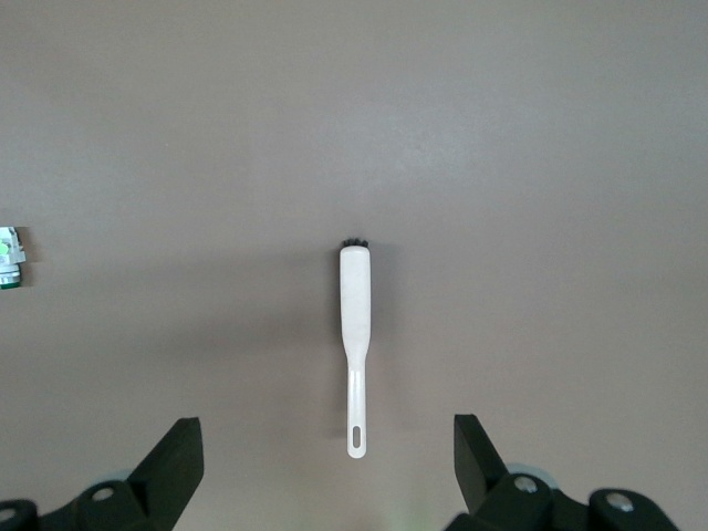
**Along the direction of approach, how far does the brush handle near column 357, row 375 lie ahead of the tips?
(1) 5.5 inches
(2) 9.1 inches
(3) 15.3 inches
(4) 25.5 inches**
(3) 15.3 inches

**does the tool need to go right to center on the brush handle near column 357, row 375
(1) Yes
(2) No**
(1) Yes

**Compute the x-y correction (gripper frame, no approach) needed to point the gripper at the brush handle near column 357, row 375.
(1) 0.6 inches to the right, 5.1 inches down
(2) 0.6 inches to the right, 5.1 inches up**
(1) 0.6 inches to the right, 5.1 inches down

